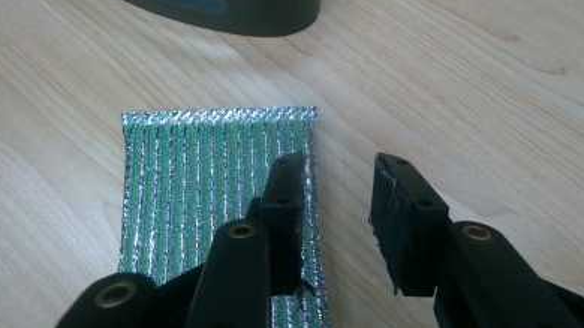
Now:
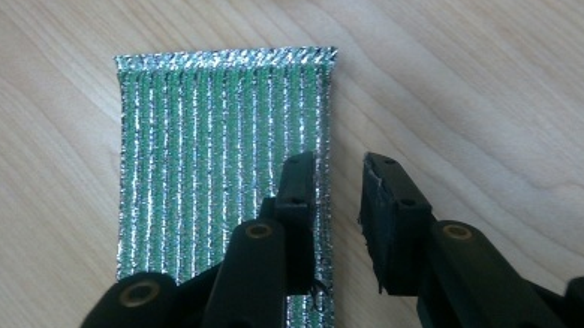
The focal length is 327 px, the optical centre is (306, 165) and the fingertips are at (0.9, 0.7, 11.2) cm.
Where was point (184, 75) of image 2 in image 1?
[188, 129]
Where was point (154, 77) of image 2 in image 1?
[160, 130]
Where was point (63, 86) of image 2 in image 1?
[60, 142]
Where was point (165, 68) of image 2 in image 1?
[170, 122]
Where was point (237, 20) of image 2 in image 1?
[230, 87]
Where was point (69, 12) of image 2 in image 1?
[72, 78]
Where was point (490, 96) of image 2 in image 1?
[437, 145]
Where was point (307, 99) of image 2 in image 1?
[297, 147]
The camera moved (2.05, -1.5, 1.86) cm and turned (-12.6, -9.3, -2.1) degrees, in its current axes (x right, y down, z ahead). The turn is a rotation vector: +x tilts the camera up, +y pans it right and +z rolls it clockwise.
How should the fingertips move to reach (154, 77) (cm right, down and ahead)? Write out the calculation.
Match in image 1: (160, 130)
Lens distortion: small
Corrected for the turn = (160, 130) rotated by (12.6, 9.3, 2.1) degrees = (217, 54)
Shift in x = 217 - 154 = 63 px
Pixels from centre = 217 - 306 = -89 px
Depth = (focal length × move right - pixels from centre × move ahead) / shift = (327 × 2.05 - (-89) × 1.86) / 63 = (670.35 - (-165.54)) / 63 = 835.89 / 63 = 13.3 cm
Right of the camera = (x - centre x) × depth / focal length = (154 - 306) × 13.3 / 327 = -6.2 cm
Down from the camera = (y - centre y) × depth / focal length = (77 - 165) × 13.3 / 327 = -3.6 cm
From the fingertips = (right, down, depth) - fingertips = (-6.2, -3.6, 13.3) - (0.9, 0.7, 11.2) = (-7.1, -4.3, 2.1) cm
Would the fingertips close on that exact spot? no
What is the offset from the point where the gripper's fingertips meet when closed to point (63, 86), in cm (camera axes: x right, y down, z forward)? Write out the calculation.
Match in image 1: (60, 142)
Lens distortion: small
Corrected for the turn = (60, 142) rotated by (12.6, 9.3, 2.1) degrees = (129, 66)
Shift in x = 129 - 63 = 66 px
Pixels from centre = 129 - 306 = -177 px
Depth = (focal length × move right - pixels from centre × move ahead) / shift = (327 × 2.05 - (-177) × 1.86) / 66 = (670.35 - (-329.22)) / 66 = 999.57 / 66 = 15.1 cm
Right of the camera ≈ -11.4 cm
Down from the camera ≈ -3.7 cm
From the fingertips = (right, down, depth) - fingertips = (-11.4, -3.7, 15.1) - (0.9, 0.7, 11.2) = (-12.3, -4.4, 3.9) cm
Would the fingertips close on that exact spot? no
